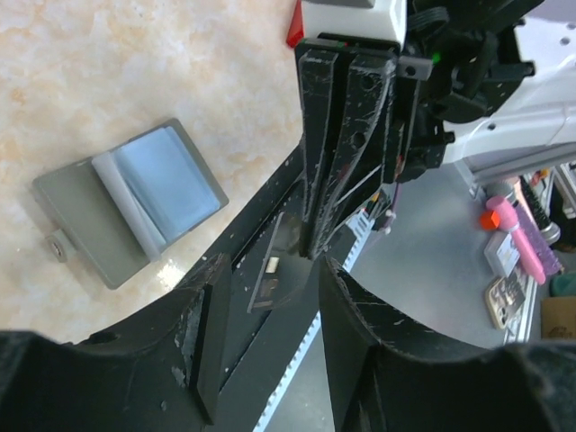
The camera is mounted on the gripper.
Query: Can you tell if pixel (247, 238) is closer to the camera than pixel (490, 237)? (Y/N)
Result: Y
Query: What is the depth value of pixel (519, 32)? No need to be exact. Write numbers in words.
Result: thirteen inches
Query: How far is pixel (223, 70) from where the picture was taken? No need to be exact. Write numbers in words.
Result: eighteen inches
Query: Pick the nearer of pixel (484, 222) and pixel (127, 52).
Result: pixel (127, 52)
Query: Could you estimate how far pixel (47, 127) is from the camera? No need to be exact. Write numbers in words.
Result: thirteen inches
